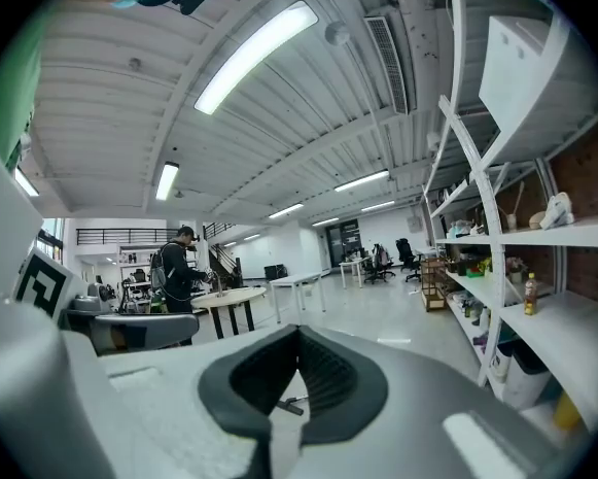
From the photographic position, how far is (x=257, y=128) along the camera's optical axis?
189.7 cm

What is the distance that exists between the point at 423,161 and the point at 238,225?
5.575m

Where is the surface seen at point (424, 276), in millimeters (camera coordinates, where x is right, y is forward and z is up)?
(2170, 2213, -612)

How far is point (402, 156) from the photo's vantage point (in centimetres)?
287.3

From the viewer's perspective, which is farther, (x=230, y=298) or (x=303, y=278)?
(x=303, y=278)

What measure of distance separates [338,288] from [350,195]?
2.996m

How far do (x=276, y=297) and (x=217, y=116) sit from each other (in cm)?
282.4

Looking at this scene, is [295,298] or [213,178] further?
[213,178]

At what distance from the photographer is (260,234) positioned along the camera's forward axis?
549.9 cm

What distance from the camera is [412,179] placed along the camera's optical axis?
406.8 centimetres

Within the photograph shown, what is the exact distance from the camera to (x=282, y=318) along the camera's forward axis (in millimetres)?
2724

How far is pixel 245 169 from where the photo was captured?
9.221ft

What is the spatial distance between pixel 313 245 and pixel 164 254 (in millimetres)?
4487

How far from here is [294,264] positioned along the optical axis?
5123 mm

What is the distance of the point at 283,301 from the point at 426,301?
10.691ft

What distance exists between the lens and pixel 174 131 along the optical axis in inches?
58.76

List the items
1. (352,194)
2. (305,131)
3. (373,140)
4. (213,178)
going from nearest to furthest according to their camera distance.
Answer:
(305,131) < (373,140) < (213,178) < (352,194)

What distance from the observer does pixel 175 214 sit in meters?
3.688

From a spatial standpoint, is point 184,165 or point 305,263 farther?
point 305,263

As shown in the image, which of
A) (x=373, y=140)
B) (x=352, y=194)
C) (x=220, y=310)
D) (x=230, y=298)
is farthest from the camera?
(x=352, y=194)

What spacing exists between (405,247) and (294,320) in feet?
11.995

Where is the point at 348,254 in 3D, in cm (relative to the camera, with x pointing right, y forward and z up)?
(158.8, 484.8, -48.8)

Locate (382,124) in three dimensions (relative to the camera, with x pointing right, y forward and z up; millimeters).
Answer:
(1134, 1733, 1597)
